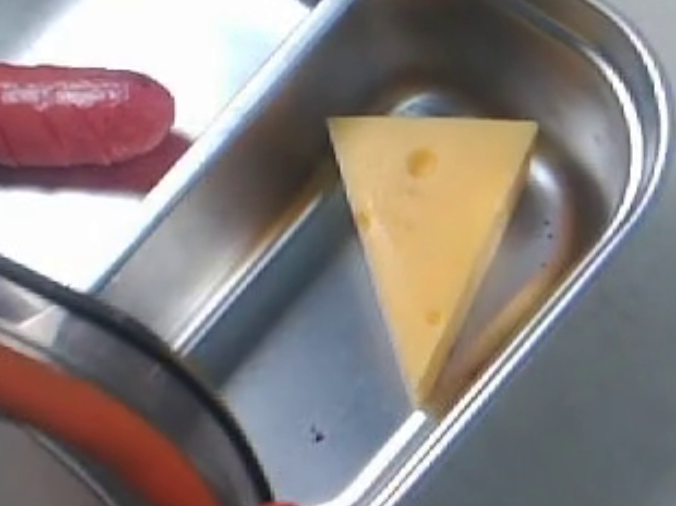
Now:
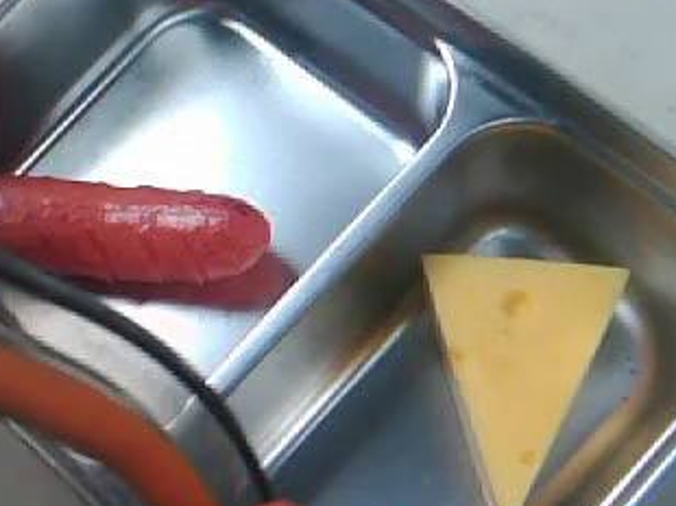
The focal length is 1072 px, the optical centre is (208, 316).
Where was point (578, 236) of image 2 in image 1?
[486, 89]
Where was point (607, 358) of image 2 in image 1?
[525, 223]
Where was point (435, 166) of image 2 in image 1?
[333, 21]
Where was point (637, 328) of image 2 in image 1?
[554, 189]
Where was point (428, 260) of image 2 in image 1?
[332, 123]
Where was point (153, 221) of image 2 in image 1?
[52, 98]
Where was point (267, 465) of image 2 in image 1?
[178, 348]
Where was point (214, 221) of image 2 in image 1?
[114, 95]
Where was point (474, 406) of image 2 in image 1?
[379, 270]
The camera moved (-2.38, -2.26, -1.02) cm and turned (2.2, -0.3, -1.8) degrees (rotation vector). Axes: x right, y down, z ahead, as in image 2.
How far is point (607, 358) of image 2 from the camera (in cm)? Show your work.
Same point in image 1: (525, 223)
Lens distortion: small
With the camera's turn undone = (525, 223) rotated by (-2.2, 0.3, 1.8) degrees = (532, 274)
Shift in y = 274 − 358 = -84 px
Pixels from centre = 274 − 316 = -42 px
Depth = (focal length × move down − pixels from centre × move ahead) ÷ shift = (1072 × (-2.26) − (-42) × (-1.02)) ÷ (-84) = (-2422.72 − 42.84) ÷ (-84) = -2465.56 ÷ (-84) = 29.4 cm
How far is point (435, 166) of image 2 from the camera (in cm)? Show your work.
Same point in image 1: (333, 21)
Lens distortion: small
With the camera's turn undone = (333, 21) rotated by (-2.2, 0.3, 1.8) degrees = (346, 69)
Shift in y = 69 − 166 = -97 px
Pixels from centre = 69 − 316 = -247 px
Depth = (focal length × move down − pixels from centre × move ahead) ÷ shift = (1072 × (-2.26) − (-247) × (-1.02)) ÷ (-97) = (-2422.72 − 251.94) ÷ (-97) = -2674.66 ÷ (-97) = 27.6 cm
